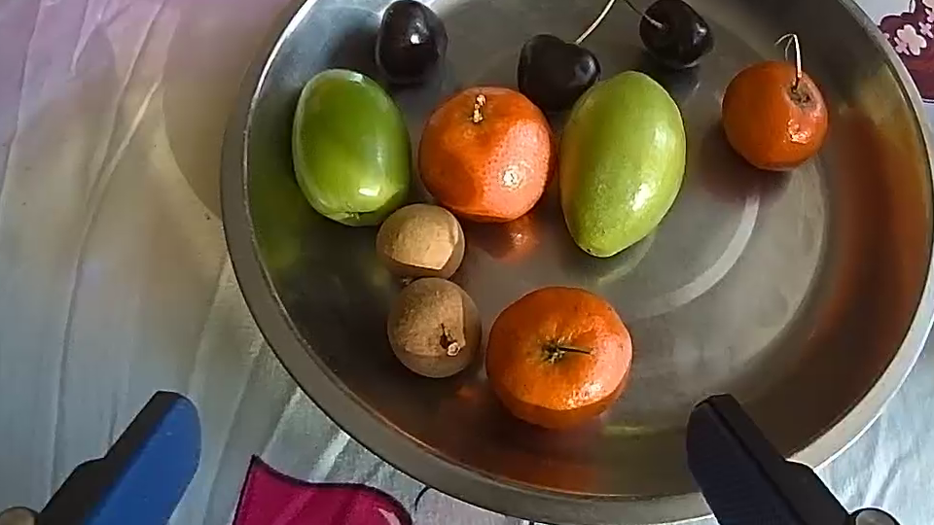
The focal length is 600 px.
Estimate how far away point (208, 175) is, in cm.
20.5
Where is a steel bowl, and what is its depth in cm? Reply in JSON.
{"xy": [792, 294], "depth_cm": 16.6}
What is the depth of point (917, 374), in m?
0.14
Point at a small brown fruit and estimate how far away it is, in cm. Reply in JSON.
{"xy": [435, 325], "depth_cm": 15.5}
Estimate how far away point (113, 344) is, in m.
0.18
